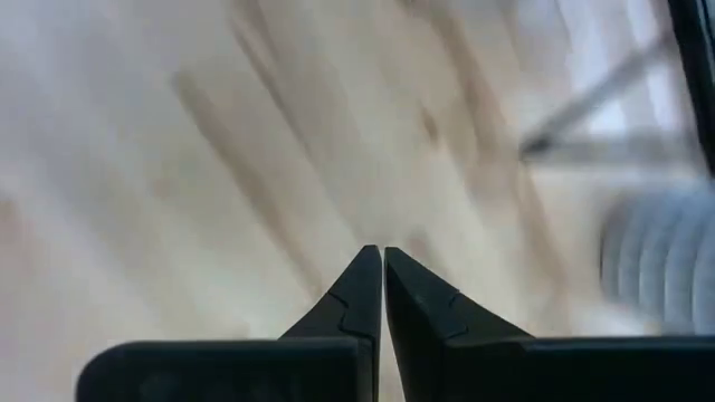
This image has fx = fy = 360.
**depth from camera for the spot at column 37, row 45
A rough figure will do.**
7 inches

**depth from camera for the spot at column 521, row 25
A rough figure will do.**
11 inches

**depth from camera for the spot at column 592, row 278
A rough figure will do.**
13 inches

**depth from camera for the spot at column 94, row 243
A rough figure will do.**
7 inches

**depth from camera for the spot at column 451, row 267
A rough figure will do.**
11 inches

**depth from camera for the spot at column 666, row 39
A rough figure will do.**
13 inches

